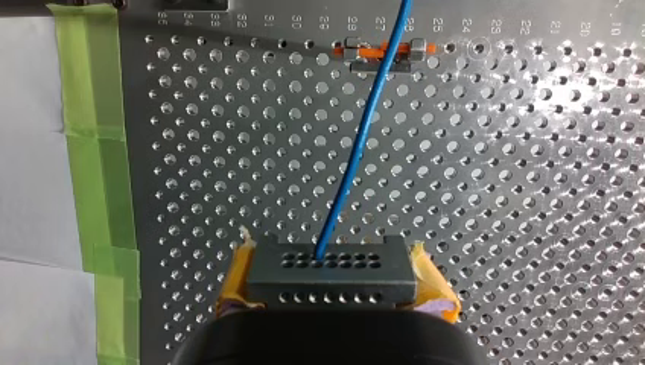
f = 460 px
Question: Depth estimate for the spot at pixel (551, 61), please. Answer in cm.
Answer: Close to 32.2 centimeters.

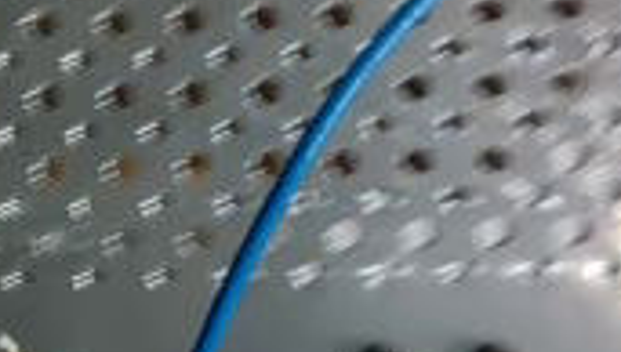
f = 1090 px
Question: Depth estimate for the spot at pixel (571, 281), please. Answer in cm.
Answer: Close to 30.0 centimeters.

